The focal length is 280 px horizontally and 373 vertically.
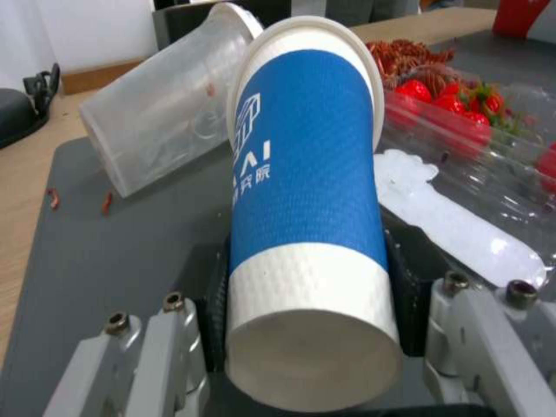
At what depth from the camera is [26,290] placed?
17.3 cm

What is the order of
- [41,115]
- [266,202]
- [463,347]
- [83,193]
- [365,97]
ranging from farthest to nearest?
[41,115] > [83,193] > [365,97] > [266,202] > [463,347]

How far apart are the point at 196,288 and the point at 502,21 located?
0.714m

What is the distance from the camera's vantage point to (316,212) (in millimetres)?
91

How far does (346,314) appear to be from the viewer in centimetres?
7.9

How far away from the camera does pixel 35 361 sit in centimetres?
14.2

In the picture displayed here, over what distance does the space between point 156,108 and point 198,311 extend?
0.515 ft

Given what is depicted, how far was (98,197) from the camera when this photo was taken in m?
0.237

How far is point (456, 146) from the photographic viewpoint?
0.733 ft

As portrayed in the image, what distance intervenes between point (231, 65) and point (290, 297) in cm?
18.0

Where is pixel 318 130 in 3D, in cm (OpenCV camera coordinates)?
(1.6, -2.3, 10.6)

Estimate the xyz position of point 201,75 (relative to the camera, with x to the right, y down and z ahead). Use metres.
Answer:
(-0.057, -0.079, 0.213)

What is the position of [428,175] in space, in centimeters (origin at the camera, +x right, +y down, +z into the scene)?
(11.6, -2.2, 21.5)

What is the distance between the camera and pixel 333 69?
12.1 centimetres

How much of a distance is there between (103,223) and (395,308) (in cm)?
20.8

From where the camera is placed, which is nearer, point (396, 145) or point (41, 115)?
point (396, 145)

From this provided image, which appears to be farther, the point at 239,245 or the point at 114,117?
the point at 114,117

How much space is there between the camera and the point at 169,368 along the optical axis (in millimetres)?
66

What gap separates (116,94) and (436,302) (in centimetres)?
22.9

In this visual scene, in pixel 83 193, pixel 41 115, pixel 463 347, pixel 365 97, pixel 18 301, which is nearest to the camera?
pixel 463 347

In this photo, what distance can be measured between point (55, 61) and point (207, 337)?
1.686 ft

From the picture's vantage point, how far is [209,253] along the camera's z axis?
0.342 feet

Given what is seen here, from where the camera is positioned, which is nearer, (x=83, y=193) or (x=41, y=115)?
(x=83, y=193)
